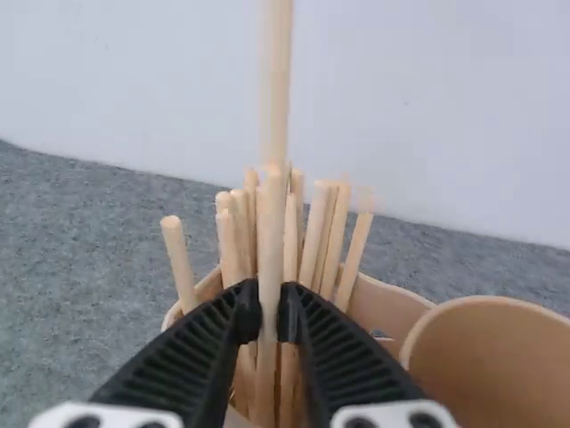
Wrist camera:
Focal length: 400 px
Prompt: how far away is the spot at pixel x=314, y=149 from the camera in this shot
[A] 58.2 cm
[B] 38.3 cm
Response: [B] 38.3 cm

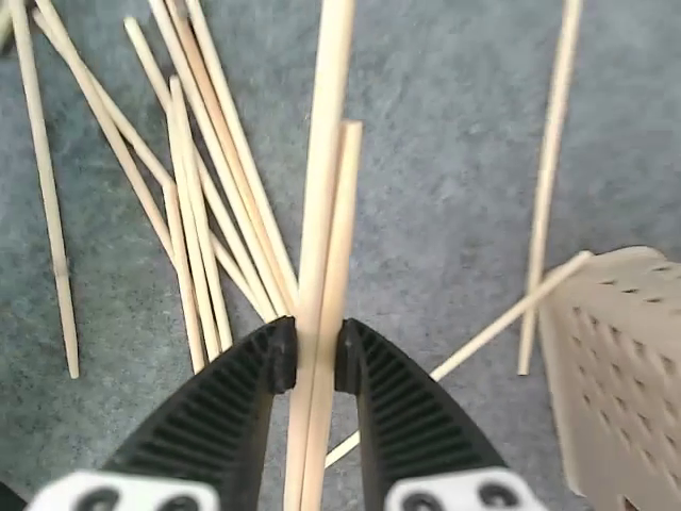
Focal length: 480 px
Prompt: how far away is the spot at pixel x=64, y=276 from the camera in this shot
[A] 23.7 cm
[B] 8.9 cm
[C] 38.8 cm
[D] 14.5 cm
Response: [A] 23.7 cm

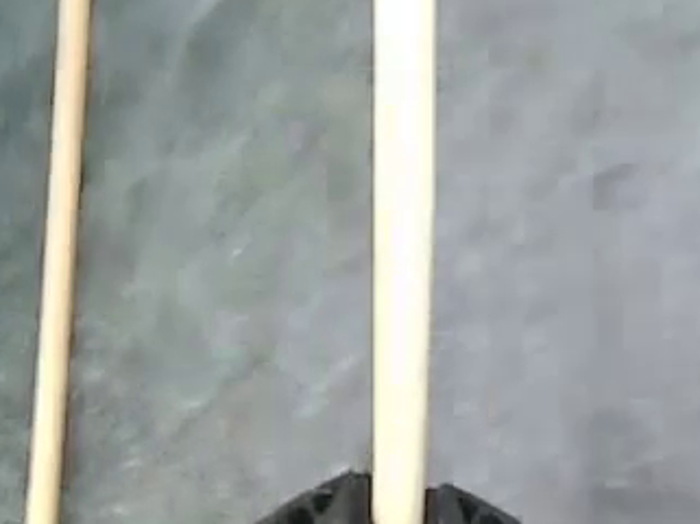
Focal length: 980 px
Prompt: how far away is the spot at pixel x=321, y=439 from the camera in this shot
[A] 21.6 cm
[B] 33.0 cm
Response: [A] 21.6 cm

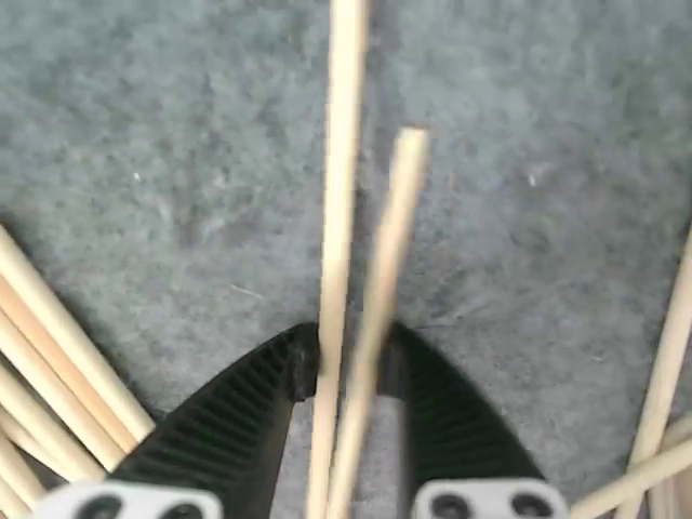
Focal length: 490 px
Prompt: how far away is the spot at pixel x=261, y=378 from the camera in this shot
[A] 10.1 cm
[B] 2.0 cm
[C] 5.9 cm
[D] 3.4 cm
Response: [A] 10.1 cm

